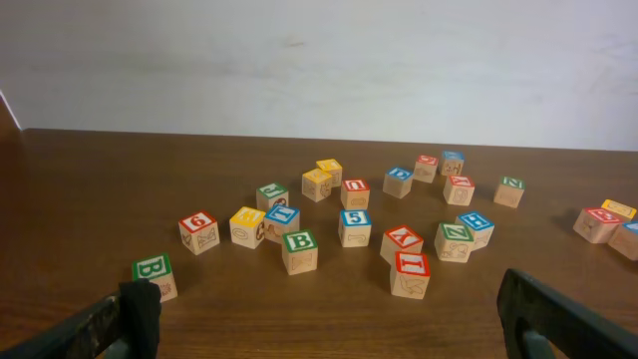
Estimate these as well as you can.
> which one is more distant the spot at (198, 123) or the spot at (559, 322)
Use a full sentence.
Out of the spot at (198, 123) and the spot at (559, 322), the one further from the camera is the spot at (198, 123).
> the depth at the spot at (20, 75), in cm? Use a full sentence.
The spot at (20, 75) lies at roughly 57.7 cm from the camera.
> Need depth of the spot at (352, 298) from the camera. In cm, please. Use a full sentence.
The camera sees the spot at (352, 298) at a depth of 30.7 cm.
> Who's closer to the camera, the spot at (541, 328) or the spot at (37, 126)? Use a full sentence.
Of the spot at (541, 328) and the spot at (37, 126), the lower depth value goes to the spot at (541, 328).
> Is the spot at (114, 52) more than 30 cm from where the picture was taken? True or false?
True.
